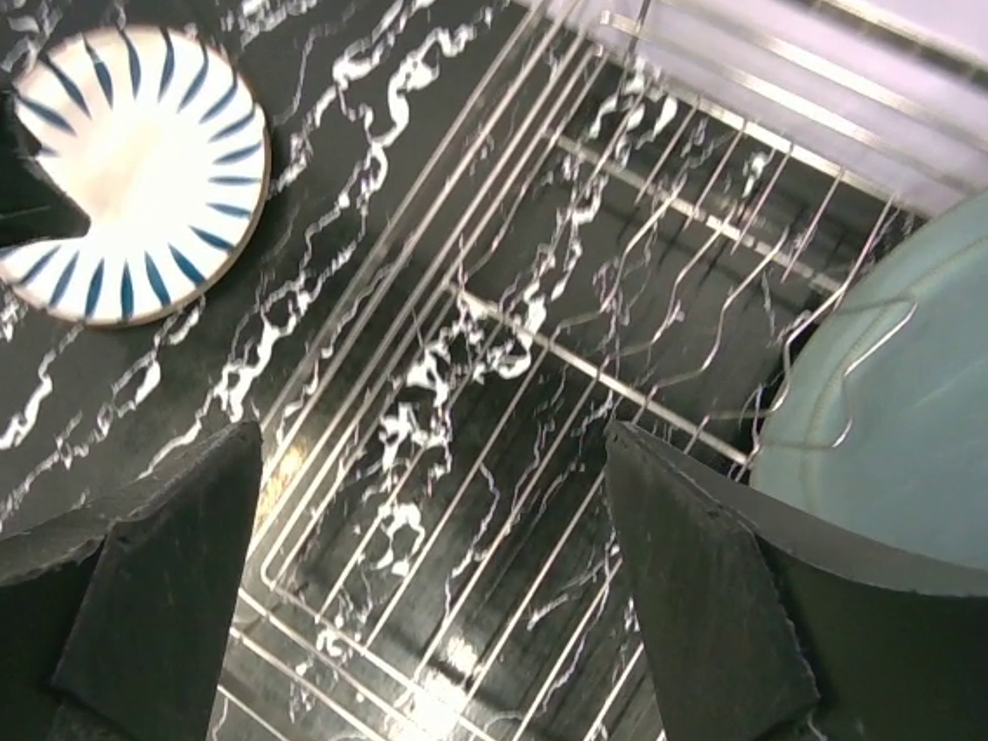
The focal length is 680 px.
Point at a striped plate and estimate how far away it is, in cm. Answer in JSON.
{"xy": [146, 126], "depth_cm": 44.8}
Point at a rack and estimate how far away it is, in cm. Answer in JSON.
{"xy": [719, 192], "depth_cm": 40.8}
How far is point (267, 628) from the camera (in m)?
0.392
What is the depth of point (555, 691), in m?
0.371
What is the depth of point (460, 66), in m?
0.440
